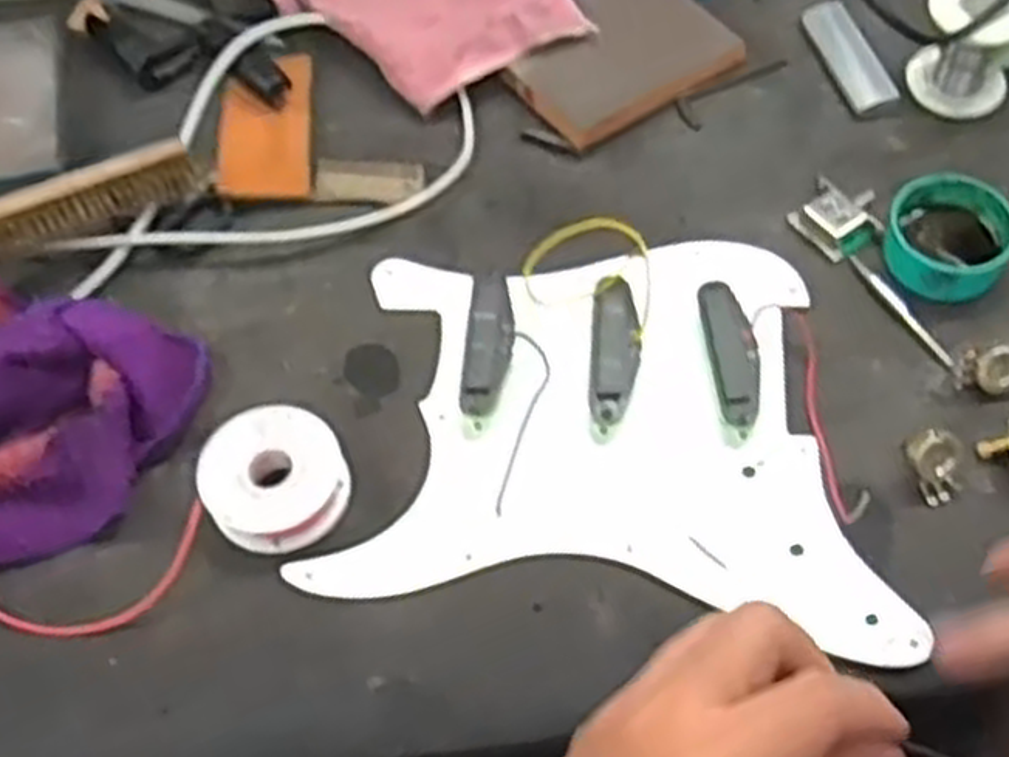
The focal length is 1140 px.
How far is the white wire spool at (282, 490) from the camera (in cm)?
51.2
